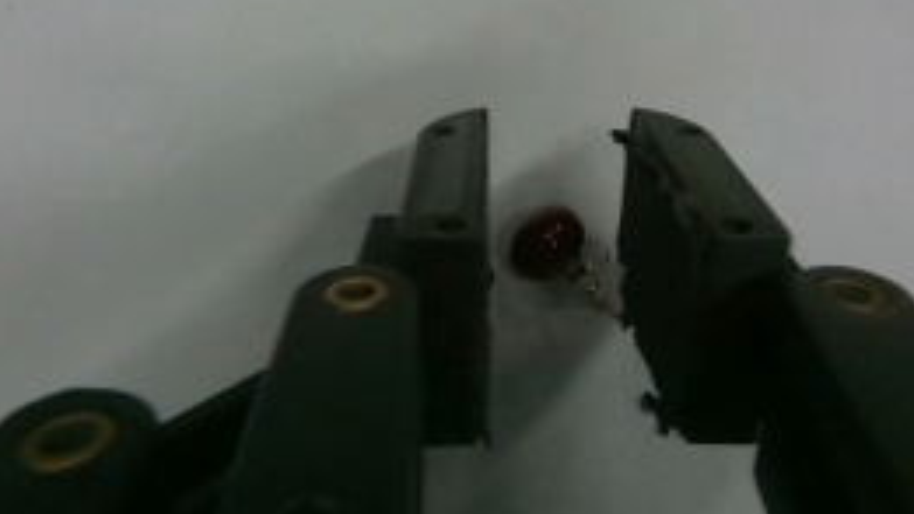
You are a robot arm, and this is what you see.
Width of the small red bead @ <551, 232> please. About 1 cm.
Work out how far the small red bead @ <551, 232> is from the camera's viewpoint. About 11 cm.
